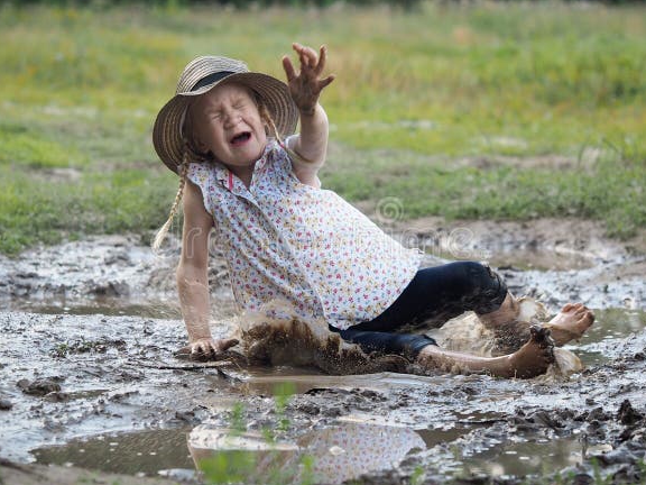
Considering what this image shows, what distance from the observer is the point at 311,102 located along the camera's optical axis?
184 inches

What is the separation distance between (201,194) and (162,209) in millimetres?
3062

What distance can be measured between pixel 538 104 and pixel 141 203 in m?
7.05

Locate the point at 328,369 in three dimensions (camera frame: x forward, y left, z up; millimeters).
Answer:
(4833, -22, -562)

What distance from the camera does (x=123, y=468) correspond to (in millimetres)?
3470

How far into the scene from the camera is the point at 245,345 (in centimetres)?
493

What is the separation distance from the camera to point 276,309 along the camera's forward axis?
4.87 m

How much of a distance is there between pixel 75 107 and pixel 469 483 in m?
11.5

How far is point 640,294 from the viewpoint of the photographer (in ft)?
20.8

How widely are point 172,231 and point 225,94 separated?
2.94 meters

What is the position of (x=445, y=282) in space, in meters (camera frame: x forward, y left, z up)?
(4.93, -0.55, -0.18)

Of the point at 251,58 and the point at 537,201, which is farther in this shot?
the point at 251,58

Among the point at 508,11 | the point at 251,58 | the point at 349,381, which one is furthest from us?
the point at 508,11

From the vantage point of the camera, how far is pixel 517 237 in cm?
786

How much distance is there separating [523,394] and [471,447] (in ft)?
2.43

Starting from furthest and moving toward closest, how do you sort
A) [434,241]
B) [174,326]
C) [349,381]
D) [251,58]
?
[251,58] > [434,241] > [174,326] > [349,381]

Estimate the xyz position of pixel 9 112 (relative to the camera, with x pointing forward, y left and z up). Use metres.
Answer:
(12.79, 3.68, 1.52)

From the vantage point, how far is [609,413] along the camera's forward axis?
4020 millimetres

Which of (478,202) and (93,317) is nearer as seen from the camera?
(93,317)

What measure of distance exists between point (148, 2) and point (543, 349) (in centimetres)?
2867

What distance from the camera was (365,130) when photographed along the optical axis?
12.0 meters

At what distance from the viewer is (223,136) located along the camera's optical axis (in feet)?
16.3

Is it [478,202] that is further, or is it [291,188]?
[478,202]
